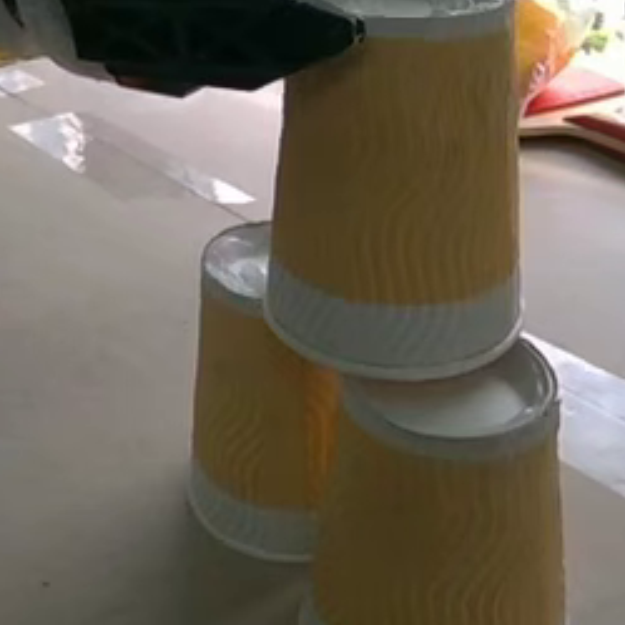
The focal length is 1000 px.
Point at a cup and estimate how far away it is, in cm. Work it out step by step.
Location: (432, 611)
Opposite edges: (321, 548), (562, 539)
Apparent span = √((562 − 321)² + (548 − 539)²) = 241 px
Real span ≈ 5.9 cm
Depth = focal length × real span / apparent span = 1000 × 5.9 / 241 = 24.5 cm
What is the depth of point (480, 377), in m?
0.239
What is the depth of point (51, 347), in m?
0.408
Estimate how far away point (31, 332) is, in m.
0.419
